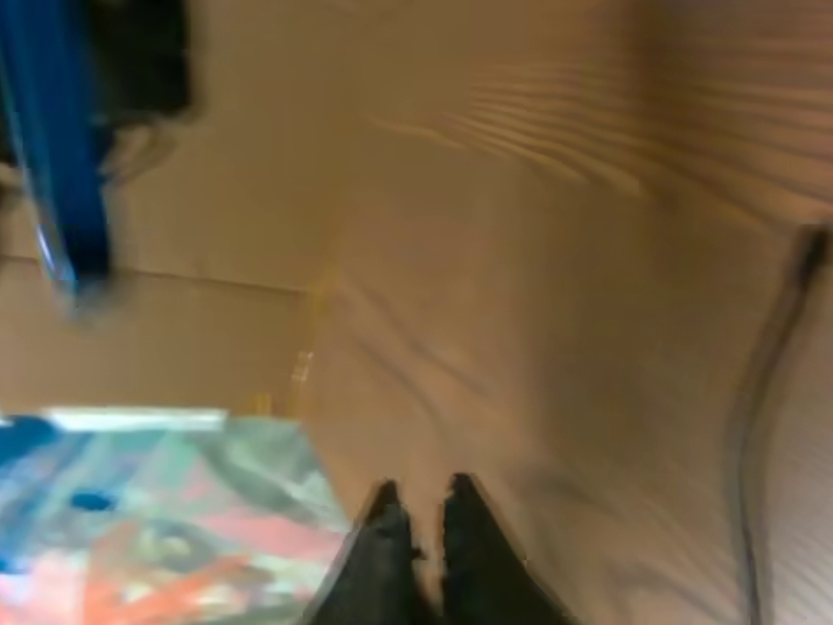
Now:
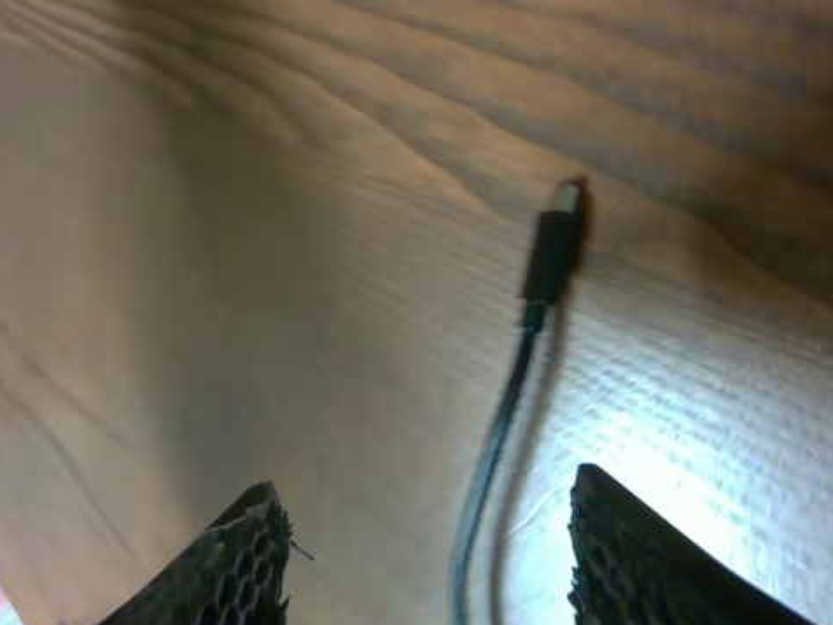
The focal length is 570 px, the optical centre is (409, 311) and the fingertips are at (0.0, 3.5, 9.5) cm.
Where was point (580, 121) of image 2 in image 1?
out of view
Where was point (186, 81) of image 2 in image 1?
[579, 168]
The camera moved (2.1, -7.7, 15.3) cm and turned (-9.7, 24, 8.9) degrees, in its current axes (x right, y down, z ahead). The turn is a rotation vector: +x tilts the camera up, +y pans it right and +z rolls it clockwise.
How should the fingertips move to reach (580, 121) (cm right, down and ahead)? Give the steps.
In image 1: out of view, so can't triangulate
Estimated depth ≈ 13.6 cm
Right of the camera = (x - centre x) · depth / focal length = (580 - 409) · 13.6 / 570 = 4.1 cm
Down from the camera = (y - centre y) · depth / focal length = (121 - 311) · 13.6 / 570 = -4.5 cm
From the fingertips = (right, down, depth) - fingertips = (4.1, -4.5, 13.6) - (0.0, 3.5, 9.5) = (4.1, -8.0, 4.1) cm
Would the fingertips close on that exact spot? no
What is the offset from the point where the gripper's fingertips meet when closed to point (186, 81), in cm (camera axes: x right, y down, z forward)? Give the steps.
In image 1: (579, 168)
Lens distortion: small
Without the rotation = (579, 168) rotated by (9.7, -24, -8.9) degrees = (305, 57)
Shift in x = 305 - 186 = 119 px
Pixels from centre = 305 - 409 = -104 px
Depth = (focal length · move right - pixels from centre · move ahead) / shift = (570 · 2.1 - (-104) · 15.3) / 119 = (1197 - (-1591.2)) / 119 = 2788.2 / 119 = 23.4 cm
Right of the camera = (x - centre x) · depth / focal length = (186 - 409) · 23.4 / 570 = -9.2 cm
Down from the camera = (y - centre y) · depth / focal length = (81 - 311) · 23.4 / 570 = -9.4 cm
From the fingertips = (right, down, depth) - fingertips = (-9.2, -9.4, 23.4) - (0.0, 3.5, 9.5) = (-9.2, -12.9, 13.9) cm
Would the fingertips close on that exact spot? no
